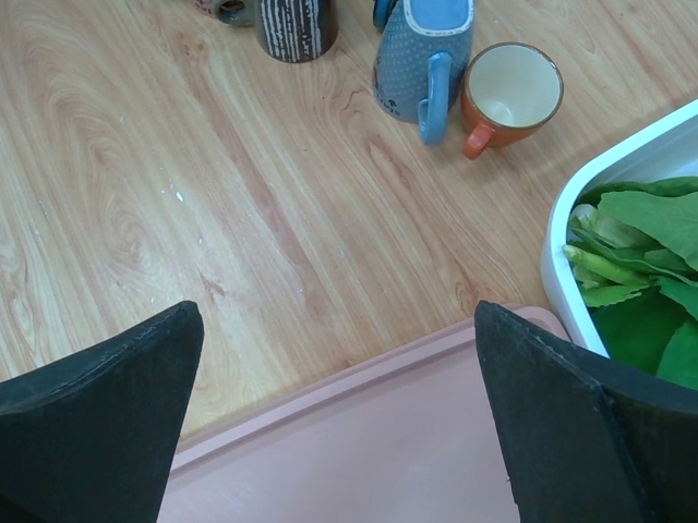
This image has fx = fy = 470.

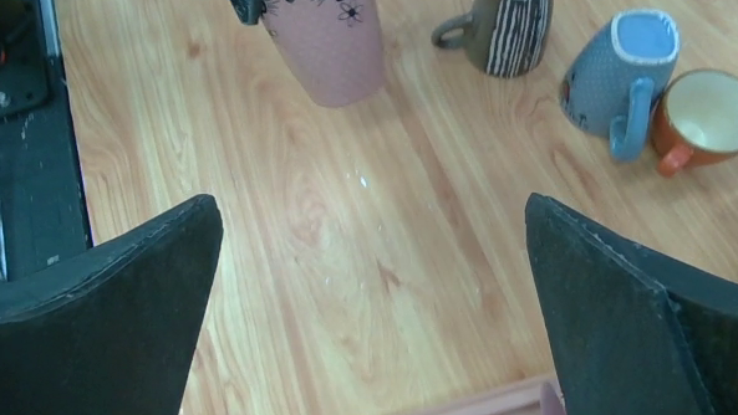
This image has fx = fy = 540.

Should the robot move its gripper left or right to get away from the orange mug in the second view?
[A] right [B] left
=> [B] left
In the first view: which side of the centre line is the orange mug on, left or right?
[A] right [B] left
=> [A] right
